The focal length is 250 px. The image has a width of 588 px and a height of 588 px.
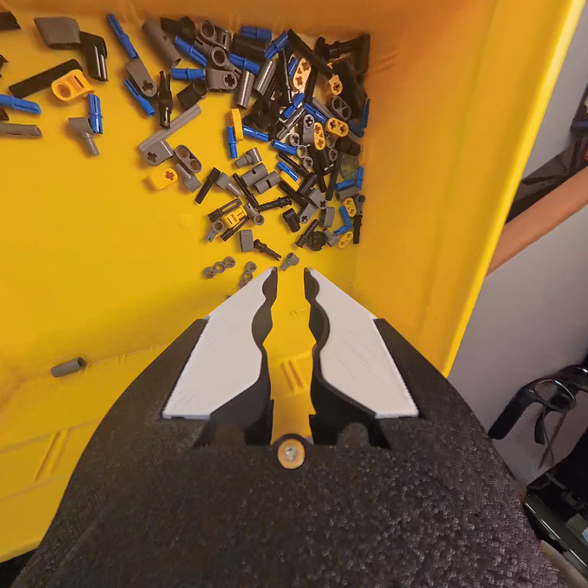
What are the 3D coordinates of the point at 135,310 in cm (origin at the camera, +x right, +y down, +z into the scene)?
(-11.0, 1.1, 17.1)

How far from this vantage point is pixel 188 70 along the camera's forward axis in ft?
0.40

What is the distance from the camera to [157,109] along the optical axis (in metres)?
0.13

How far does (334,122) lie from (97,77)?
12.4cm

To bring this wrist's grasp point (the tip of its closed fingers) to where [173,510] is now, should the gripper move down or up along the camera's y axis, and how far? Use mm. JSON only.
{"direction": "down", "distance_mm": 53}

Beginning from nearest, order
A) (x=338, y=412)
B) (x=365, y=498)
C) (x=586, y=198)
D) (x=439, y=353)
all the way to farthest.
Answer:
(x=365, y=498), (x=338, y=412), (x=439, y=353), (x=586, y=198)

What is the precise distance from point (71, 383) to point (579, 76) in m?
0.48

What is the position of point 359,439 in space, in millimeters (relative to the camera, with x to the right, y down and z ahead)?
(15, 34, 57)

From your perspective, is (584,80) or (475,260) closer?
(475,260)

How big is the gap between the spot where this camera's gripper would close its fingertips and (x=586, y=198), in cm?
25.5

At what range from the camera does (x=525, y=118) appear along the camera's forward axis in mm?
95

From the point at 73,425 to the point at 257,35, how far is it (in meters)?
0.24

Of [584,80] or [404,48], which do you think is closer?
[404,48]

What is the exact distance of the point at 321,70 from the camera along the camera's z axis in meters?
0.14

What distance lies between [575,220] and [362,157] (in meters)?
0.19

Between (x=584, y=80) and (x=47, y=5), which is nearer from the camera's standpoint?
(x=47, y=5)

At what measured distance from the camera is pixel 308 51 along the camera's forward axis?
0.13m

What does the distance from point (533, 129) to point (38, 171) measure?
22.5 cm

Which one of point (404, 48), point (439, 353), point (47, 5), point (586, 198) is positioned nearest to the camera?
point (47, 5)

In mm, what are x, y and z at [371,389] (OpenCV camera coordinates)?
(22, 27, 69)

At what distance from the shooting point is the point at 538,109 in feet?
0.31

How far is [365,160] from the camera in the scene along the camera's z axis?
6.93 inches

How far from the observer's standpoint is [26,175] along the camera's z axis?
12.4cm

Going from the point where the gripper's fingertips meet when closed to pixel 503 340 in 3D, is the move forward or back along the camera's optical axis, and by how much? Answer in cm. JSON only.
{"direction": "forward", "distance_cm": 11.4}

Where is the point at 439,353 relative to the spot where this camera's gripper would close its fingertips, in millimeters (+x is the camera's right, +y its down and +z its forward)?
(96, 53, 9)

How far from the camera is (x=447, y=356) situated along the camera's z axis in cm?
15.7

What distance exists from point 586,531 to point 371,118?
519.0 cm
